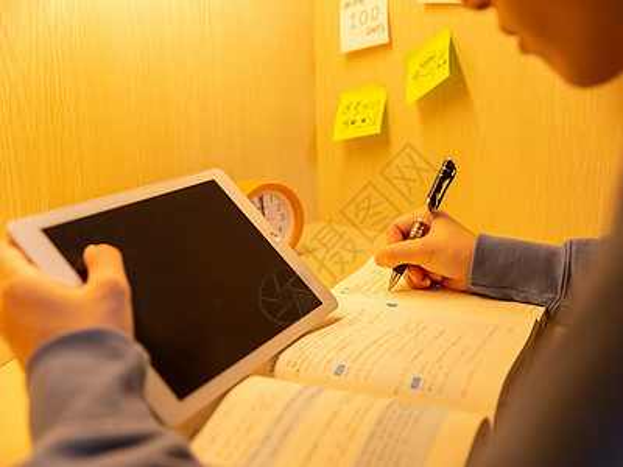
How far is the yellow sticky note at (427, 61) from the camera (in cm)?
89.6
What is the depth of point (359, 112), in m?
0.988
